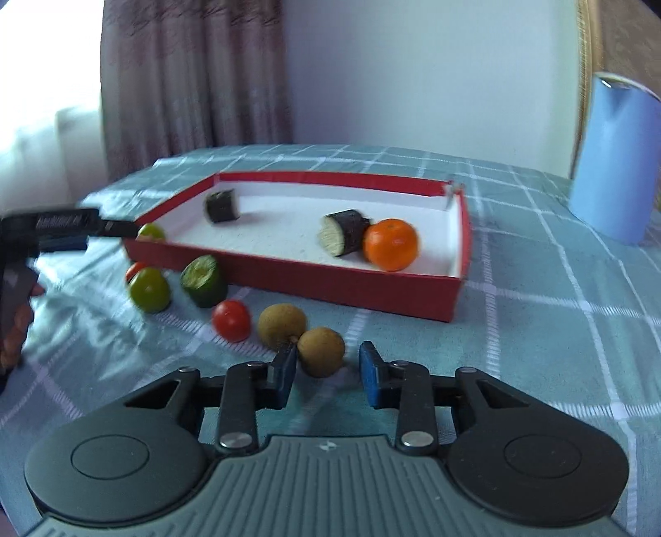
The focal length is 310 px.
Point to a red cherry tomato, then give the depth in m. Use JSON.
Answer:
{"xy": [231, 320], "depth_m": 0.178}

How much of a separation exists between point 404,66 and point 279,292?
112.0cm

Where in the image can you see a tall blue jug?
[612, 165]

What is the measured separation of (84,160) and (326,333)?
111.1 centimetres

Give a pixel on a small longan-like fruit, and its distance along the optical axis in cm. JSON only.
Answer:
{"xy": [321, 352], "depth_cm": 14.7}

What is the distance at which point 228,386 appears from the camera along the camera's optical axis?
3.11 inches

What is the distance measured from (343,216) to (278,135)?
4.312 feet

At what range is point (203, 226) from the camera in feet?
1.07

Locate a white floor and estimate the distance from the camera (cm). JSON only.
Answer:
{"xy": [435, 255], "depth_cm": 25.6}

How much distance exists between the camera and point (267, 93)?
4.035 ft

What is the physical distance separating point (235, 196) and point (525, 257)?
0.31 meters

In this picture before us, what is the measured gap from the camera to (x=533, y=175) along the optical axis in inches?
19.80

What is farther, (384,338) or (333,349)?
(384,338)

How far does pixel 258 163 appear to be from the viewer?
21.93 inches

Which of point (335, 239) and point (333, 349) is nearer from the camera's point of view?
point (333, 349)

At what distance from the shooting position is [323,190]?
366 mm

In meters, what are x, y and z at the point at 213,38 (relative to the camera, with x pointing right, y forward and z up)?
(-0.432, 0.847, 0.896)

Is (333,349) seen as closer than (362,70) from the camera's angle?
Yes

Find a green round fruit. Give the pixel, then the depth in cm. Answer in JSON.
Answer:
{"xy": [150, 289], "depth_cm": 19.7}

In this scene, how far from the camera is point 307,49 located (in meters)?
1.10

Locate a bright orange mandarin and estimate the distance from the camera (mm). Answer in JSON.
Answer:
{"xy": [391, 245], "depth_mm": 227}

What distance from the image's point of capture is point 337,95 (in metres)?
1.16

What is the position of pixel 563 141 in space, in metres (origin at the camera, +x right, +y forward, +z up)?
(0.782, 0.729, 0.447)
